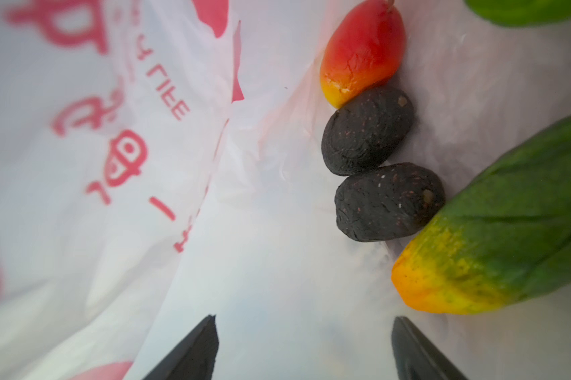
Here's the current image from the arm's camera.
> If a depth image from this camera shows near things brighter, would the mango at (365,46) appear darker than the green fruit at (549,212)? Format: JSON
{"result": "yes"}
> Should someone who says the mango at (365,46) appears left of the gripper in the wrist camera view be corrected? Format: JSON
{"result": "yes"}
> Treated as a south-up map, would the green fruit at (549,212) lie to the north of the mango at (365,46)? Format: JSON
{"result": "yes"}
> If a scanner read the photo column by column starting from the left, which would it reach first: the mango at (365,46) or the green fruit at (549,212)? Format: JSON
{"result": "the mango"}
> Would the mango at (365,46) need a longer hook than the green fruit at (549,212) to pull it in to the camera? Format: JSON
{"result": "yes"}
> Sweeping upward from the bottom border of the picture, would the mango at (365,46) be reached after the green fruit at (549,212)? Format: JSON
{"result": "yes"}
